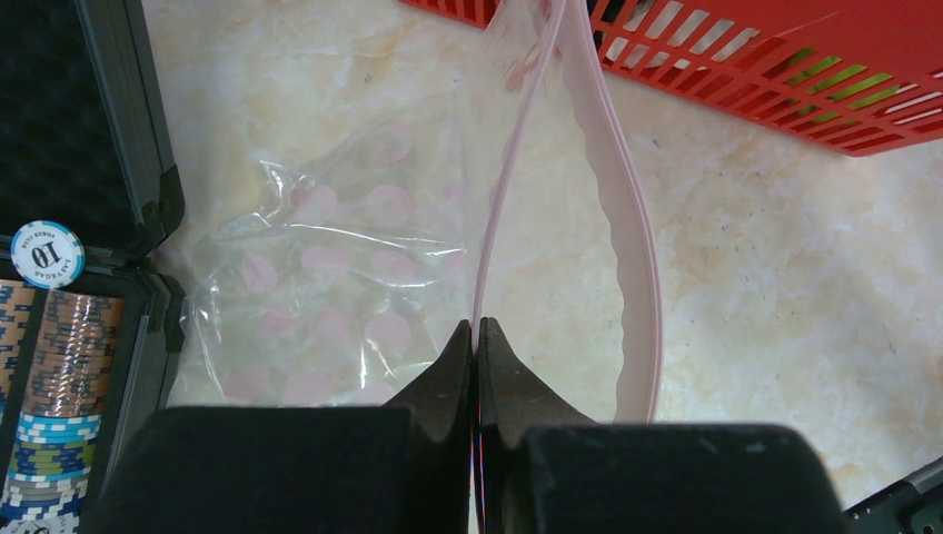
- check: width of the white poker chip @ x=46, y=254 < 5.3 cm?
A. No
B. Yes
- B.
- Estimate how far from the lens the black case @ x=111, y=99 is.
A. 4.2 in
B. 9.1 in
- B.
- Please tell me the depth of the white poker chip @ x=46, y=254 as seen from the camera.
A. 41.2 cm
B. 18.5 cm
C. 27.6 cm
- C.
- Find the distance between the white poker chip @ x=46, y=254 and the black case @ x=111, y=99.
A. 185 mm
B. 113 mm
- B.
